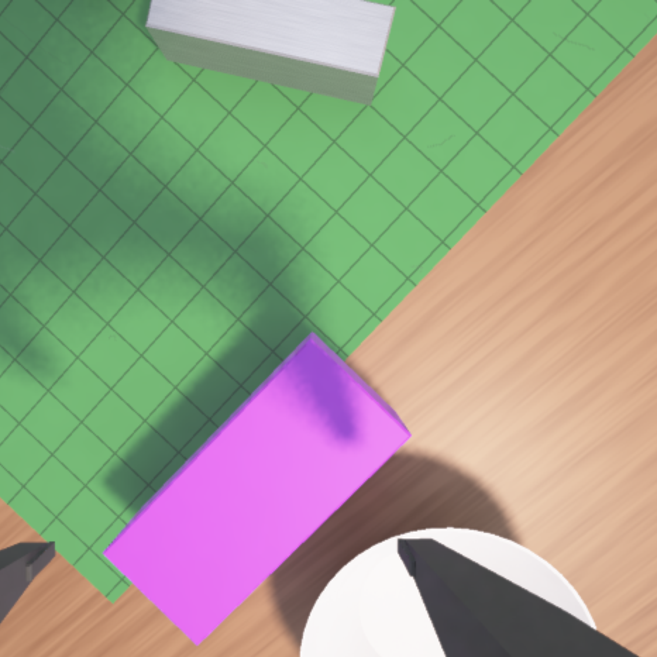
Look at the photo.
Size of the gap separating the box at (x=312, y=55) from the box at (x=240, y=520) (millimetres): 96 mm
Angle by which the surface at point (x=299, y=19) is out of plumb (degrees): 90 deg
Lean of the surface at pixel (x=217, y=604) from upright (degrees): 90 deg
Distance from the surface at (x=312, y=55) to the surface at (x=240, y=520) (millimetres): 170 mm
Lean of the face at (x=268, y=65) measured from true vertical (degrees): 0 deg
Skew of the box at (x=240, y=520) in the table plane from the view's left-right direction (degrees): 46 deg
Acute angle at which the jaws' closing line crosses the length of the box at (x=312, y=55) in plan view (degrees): 15 deg
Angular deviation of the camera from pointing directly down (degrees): 3 deg
